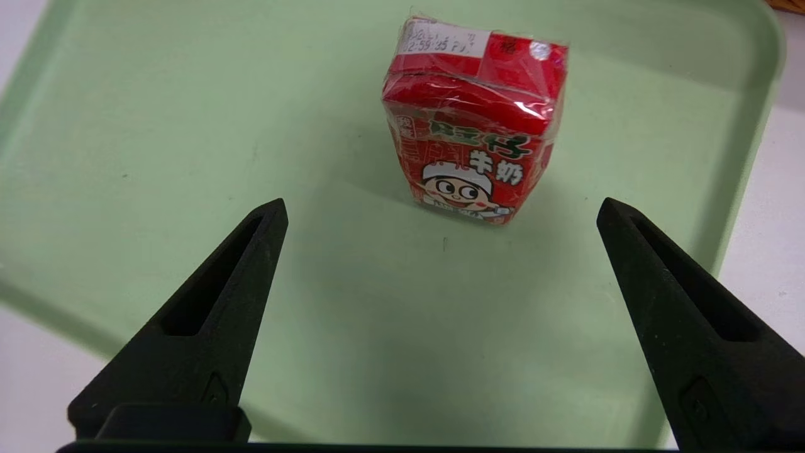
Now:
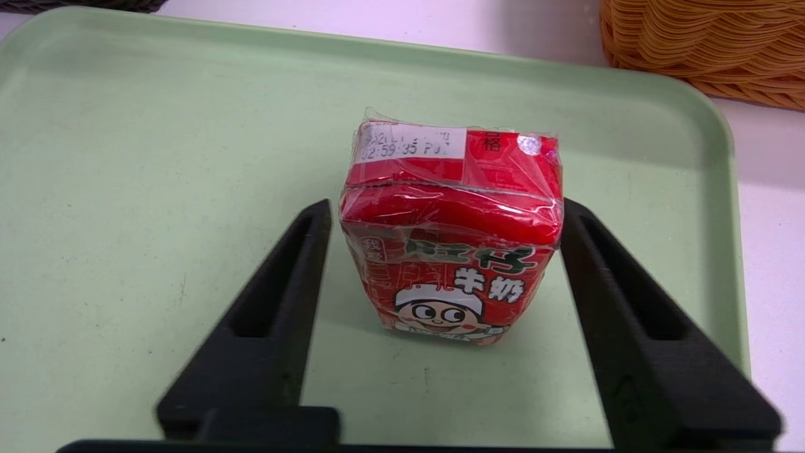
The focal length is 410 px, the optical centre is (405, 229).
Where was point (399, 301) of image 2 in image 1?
[425, 175]
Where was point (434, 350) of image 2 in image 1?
[453, 224]
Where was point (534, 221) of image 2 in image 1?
[529, 115]
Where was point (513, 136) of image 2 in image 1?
[527, 42]
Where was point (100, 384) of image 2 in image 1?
[195, 218]
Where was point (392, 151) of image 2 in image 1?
[427, 46]
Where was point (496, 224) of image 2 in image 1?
[499, 114]
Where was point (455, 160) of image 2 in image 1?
[474, 58]
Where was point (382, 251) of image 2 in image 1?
[412, 128]
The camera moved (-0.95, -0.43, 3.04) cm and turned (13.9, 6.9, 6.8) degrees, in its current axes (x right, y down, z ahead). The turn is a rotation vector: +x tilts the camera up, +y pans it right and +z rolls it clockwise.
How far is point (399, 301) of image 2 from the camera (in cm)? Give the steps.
Same point in image 1: (425, 175)
Lens distortion: small
Without the rotation = (425, 175) rotated by (-13.9, -6.9, -6.8) degrees = (375, 276)
Shift in y = 276 − 301 = -25 px
Pixels from centre = 276 − 229 = 47 px
Depth = (focal length × move down − pixels from centre × move ahead) / shift = (410 × (-0.43) − 47 × 3.04) / (-25) = (-176.3 − 142.88) / (-25) = -319.18 / (-25) = 12.8 cm
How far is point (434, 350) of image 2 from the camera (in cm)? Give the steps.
Same point in image 1: (453, 224)
Lens distortion: small
Without the rotation = (453, 224) rotated by (-13.9, -6.9, -6.8) degrees = (409, 322)
Shift in y = 322 − 350 = -28 px
Pixels from centre = 322 − 229 = 93 px
Depth = (focal length × move down − pixels from centre × move ahead) / shift = (410 × (-0.43) − 93 × 3.04) / (-28) = (-176.3 − 282.72) / (-28) = -459.02 / (-28) = 16.4 cm
